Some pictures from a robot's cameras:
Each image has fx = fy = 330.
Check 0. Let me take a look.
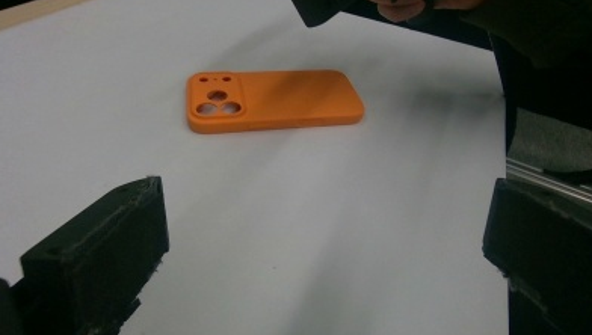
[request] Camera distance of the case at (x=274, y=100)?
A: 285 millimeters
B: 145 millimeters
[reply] A
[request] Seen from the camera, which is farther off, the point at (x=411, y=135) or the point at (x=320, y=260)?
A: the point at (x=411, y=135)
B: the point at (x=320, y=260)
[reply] A
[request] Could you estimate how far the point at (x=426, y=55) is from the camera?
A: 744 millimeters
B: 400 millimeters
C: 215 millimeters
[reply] B
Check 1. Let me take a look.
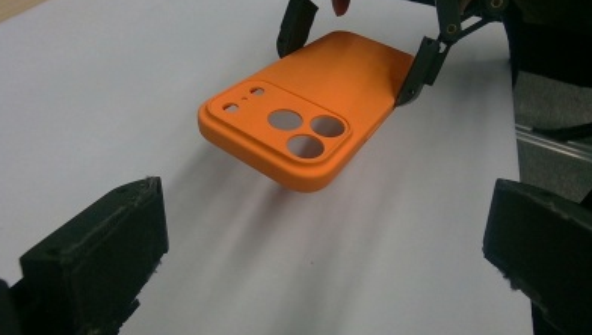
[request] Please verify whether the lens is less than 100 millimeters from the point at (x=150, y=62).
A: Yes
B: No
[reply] B
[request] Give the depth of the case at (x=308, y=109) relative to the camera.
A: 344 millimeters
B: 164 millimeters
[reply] B
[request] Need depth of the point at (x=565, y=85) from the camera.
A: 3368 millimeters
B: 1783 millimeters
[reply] B
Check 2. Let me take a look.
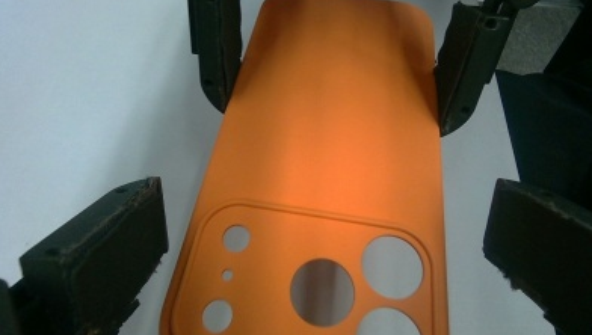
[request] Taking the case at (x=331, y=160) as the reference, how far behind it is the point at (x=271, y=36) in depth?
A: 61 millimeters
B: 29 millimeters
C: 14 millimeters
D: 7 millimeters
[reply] B
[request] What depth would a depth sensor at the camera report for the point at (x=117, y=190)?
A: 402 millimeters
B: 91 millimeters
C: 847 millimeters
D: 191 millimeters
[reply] B
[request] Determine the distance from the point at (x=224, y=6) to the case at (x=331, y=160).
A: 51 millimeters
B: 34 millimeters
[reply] A
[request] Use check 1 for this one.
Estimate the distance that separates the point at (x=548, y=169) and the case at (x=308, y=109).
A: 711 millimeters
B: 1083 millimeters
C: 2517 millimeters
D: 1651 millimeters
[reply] D
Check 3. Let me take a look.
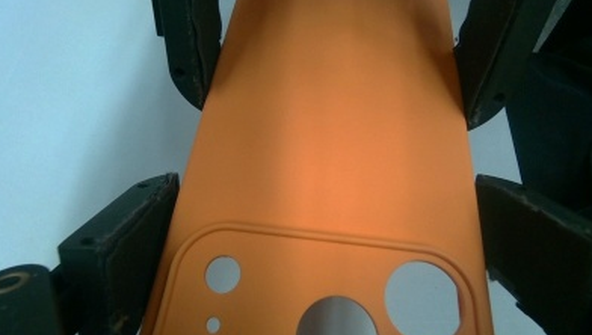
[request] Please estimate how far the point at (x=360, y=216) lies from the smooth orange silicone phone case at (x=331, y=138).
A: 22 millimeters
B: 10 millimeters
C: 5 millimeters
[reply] A
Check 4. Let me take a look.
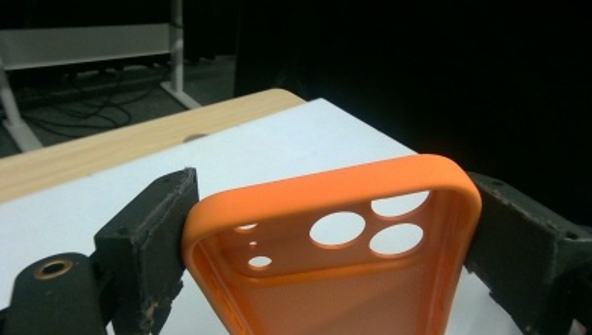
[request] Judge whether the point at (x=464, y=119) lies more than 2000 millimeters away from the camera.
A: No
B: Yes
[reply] A
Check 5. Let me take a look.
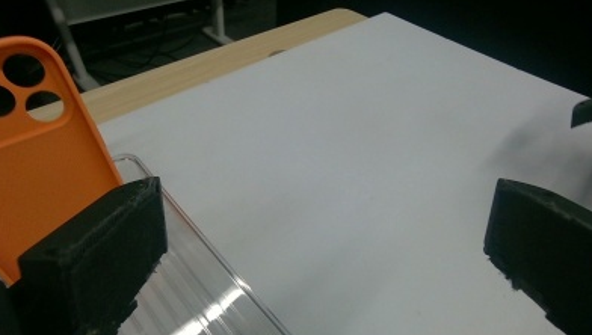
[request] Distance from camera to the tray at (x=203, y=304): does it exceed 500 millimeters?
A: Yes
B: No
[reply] B
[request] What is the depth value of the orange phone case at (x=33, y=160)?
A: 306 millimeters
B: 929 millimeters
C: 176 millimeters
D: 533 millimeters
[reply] C
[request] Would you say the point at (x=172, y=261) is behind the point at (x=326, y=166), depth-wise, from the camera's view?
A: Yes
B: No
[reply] B
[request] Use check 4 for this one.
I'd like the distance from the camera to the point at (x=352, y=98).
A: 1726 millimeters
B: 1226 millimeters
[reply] B
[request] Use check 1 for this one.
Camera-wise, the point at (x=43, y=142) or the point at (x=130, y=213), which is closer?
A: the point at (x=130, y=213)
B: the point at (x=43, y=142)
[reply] A
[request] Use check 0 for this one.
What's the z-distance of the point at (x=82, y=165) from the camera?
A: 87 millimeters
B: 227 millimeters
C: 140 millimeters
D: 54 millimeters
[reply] B
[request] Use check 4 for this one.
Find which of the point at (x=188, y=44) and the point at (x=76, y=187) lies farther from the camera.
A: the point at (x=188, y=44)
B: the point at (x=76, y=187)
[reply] A
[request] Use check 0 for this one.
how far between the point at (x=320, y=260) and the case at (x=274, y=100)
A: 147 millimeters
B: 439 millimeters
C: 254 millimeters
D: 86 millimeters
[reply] A
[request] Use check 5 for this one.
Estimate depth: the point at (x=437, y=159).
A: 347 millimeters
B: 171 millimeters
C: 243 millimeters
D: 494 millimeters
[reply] A
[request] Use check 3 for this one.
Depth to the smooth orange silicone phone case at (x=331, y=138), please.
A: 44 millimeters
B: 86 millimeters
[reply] B
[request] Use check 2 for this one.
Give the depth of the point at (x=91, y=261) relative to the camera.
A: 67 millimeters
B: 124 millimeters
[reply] A
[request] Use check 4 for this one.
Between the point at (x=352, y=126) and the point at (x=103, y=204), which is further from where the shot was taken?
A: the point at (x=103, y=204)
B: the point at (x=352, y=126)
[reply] B
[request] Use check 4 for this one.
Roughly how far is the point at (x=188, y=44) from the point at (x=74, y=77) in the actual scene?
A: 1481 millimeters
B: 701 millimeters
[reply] B
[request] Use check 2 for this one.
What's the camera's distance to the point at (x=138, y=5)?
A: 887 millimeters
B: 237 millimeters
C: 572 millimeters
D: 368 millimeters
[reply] B
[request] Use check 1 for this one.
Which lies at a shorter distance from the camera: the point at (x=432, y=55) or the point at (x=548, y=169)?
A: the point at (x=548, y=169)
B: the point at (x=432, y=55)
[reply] B
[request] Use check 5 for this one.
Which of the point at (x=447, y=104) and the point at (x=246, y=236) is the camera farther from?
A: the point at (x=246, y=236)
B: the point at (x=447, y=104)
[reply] B
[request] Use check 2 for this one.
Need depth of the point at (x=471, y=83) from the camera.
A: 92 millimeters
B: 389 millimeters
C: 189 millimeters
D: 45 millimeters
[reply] A
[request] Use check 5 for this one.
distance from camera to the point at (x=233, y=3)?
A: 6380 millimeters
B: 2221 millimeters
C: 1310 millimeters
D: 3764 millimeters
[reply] B
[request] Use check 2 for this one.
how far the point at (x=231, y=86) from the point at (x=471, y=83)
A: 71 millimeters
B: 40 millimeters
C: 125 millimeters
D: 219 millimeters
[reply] A
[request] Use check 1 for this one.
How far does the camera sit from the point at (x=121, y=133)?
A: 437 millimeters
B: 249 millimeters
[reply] B
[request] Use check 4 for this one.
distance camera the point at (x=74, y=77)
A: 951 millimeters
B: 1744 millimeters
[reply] B
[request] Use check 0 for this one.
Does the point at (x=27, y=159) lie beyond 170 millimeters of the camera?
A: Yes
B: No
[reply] A
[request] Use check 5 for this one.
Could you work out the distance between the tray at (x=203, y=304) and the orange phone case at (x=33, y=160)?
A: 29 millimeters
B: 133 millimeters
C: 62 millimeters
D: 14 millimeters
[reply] B
